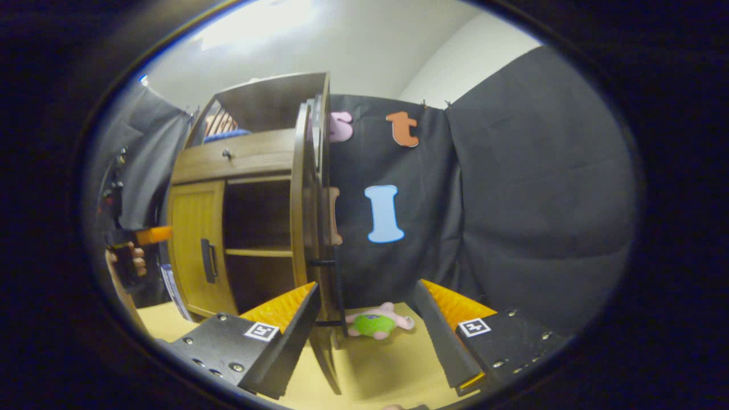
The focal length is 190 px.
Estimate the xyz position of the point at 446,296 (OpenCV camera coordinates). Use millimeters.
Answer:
(60, 73, 111)

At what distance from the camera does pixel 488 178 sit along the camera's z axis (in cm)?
79.0

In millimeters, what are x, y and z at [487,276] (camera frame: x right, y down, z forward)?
(632, 391, 731)

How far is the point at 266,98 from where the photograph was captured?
67.2 cm

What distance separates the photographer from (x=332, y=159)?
0.90 metres

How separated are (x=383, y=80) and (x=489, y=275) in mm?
2705

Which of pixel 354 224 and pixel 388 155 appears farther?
pixel 388 155

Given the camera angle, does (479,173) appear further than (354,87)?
No

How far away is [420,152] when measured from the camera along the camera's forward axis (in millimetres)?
1000

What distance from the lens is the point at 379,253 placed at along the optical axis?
85.6 cm

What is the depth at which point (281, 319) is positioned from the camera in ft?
0.27

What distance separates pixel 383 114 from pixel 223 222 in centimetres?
106.7

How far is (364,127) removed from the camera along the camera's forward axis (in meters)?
0.97

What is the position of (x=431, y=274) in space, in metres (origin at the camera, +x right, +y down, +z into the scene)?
(0.367, 0.403, 0.902)

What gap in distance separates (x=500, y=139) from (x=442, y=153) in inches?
15.30

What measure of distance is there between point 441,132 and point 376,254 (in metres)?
0.95

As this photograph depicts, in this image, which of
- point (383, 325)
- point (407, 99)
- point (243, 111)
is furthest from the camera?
point (407, 99)

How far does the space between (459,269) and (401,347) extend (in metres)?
0.69

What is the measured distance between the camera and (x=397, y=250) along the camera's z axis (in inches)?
34.31

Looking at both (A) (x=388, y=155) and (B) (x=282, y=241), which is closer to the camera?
(B) (x=282, y=241)

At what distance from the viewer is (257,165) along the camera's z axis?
1.407ft

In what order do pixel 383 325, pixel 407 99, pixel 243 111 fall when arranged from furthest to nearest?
pixel 407 99 > pixel 243 111 > pixel 383 325

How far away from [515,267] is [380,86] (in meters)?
2.75
